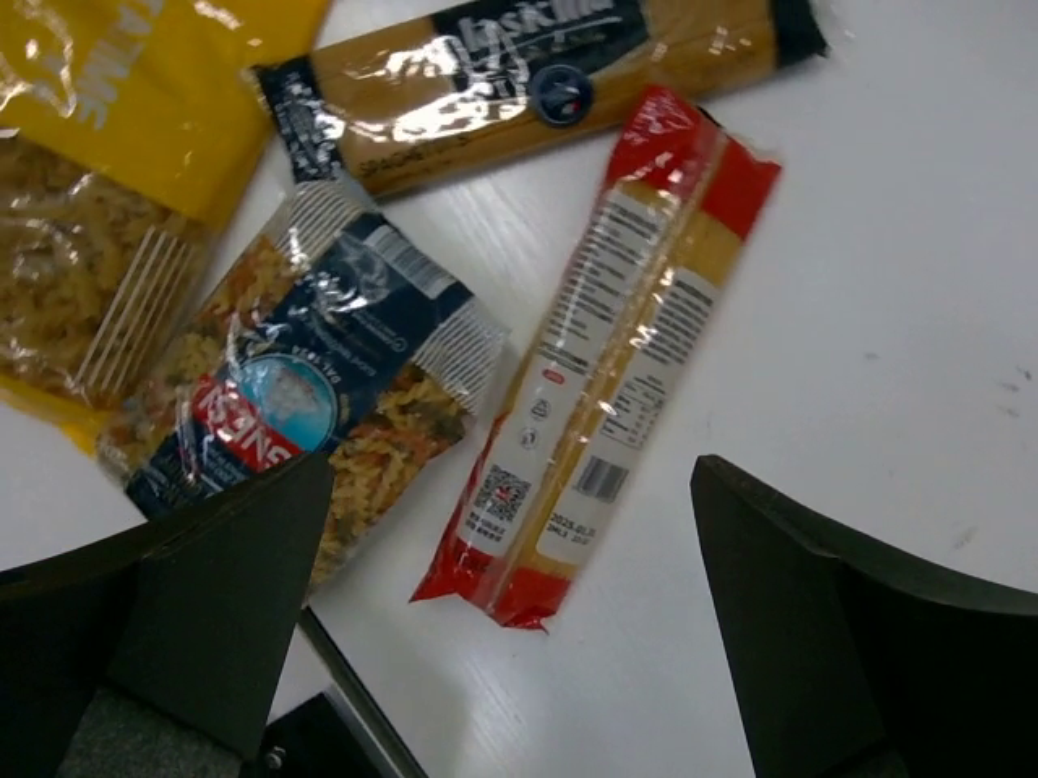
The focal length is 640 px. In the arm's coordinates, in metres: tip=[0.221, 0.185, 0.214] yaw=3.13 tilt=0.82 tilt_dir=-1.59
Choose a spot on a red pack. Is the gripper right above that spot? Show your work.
Red pack: at (625, 342)
Where the gripper would land: (521, 407)
Error right in the image ≈ 0.052 m
Error up in the image ≈ 0.031 m
Image right, in the arm's axes = (cos(yaw), sin(yaw)) = (cos(3.13), sin(3.13)) = (-1.000, 0.012)
Image up, in the arm's axes = (-sin(yaw), cos(yaw)) = (-0.012, -1.000)
Move = error right × image right + error up × image up = 0.052 × (-1.000, 0.012) + 0.031 × (-0.012, -1.000) = (-0.052, -0.030) m
Target = tip + move = (0.221, 0.185) + (-0.052, -0.030) = (0.169, 0.155) m
Length of the move = √((-0.052)² + (-0.030)²) = 0.060 m
Lined up (within 0.02 m)? 0.060 ≥ 0.02, so no
